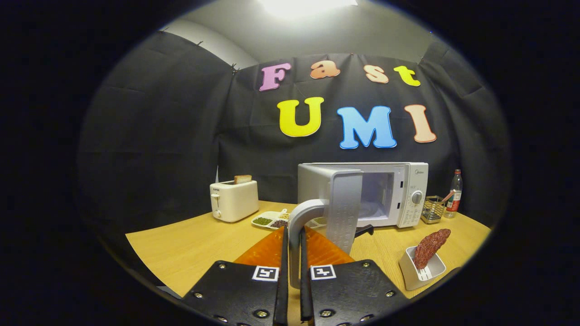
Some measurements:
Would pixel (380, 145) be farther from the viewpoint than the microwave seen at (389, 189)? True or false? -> true
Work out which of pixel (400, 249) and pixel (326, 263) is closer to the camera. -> pixel (326, 263)
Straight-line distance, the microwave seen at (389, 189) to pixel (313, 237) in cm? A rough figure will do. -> approximately 42cm
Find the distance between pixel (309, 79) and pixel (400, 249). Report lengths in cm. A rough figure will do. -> approximately 122cm
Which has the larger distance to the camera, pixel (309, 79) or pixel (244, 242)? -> pixel (309, 79)
